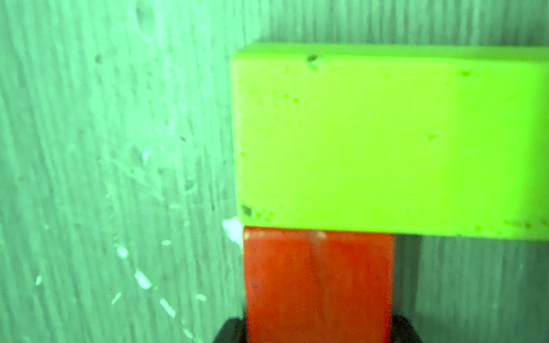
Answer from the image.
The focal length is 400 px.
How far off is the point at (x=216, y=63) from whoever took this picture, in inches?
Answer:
3.1 inches.
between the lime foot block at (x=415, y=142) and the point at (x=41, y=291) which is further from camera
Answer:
The point at (x=41, y=291).
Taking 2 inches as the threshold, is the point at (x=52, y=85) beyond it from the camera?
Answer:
Yep.
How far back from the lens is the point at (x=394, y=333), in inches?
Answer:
3.5 inches.
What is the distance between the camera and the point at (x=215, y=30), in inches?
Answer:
3.0 inches.
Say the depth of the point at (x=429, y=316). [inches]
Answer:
3.7 inches.
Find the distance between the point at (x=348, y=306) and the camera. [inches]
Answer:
3.1 inches.
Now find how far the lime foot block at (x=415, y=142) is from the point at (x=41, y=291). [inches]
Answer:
3.9 inches.
